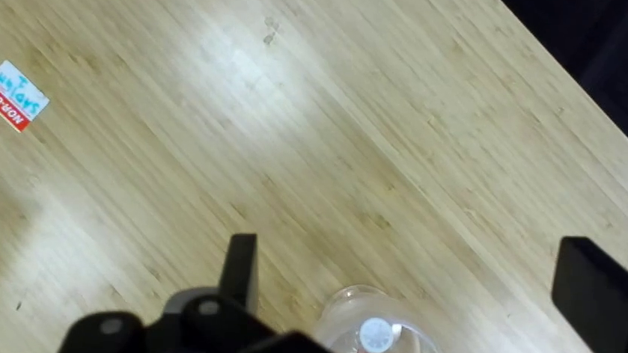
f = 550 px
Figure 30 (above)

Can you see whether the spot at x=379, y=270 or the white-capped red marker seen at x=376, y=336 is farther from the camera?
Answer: The spot at x=379, y=270
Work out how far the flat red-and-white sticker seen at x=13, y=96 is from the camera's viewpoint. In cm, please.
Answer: 45.5 cm
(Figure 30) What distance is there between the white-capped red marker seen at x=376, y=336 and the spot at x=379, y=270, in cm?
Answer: 15.9 cm
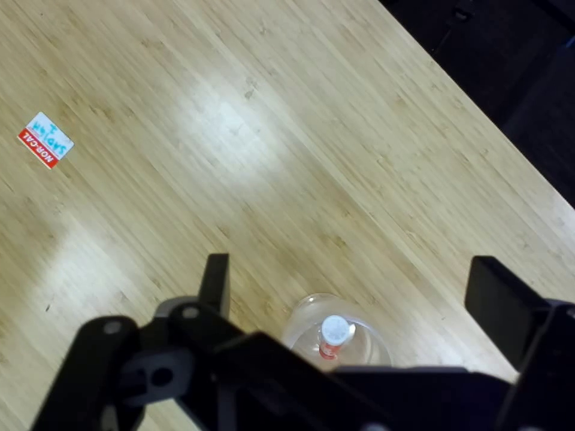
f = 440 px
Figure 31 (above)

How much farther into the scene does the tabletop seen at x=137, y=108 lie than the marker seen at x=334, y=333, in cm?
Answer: 15.8 cm
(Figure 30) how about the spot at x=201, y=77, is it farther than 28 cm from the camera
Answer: Yes
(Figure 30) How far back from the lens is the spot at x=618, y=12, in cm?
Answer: 122.5 cm
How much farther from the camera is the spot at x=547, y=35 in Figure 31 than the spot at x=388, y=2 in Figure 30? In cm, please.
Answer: 77.7 cm
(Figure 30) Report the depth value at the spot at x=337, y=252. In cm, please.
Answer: 45.2 cm
